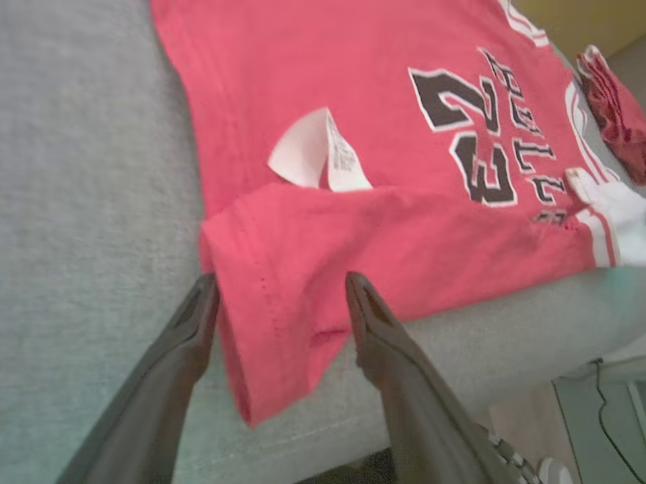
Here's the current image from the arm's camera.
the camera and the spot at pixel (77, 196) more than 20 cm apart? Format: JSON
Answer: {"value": false}
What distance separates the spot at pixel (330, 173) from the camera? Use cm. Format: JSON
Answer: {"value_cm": 14}
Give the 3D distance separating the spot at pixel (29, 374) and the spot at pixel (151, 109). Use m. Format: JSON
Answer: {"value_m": 0.10}
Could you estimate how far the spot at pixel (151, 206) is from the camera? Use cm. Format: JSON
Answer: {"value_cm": 11}
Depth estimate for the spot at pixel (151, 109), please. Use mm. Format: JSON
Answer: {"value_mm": 117}
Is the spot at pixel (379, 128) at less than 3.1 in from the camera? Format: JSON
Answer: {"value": false}
